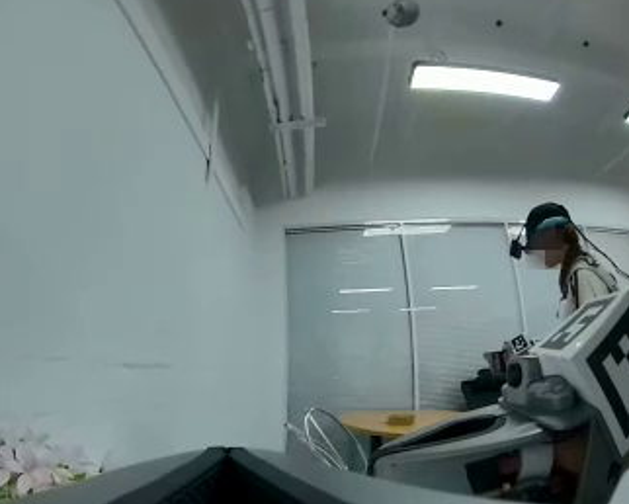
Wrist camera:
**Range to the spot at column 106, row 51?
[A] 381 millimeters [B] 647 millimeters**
B

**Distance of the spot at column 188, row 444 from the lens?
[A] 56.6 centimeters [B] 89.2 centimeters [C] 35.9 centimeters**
B

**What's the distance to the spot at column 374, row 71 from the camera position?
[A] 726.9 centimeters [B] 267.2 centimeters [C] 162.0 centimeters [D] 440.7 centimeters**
B

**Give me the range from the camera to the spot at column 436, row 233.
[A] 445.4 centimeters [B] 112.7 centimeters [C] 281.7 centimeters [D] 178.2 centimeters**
C

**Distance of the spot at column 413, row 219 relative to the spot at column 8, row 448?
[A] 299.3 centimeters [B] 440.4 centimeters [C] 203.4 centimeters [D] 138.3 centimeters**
A

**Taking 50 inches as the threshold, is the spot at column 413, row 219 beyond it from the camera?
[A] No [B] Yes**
B

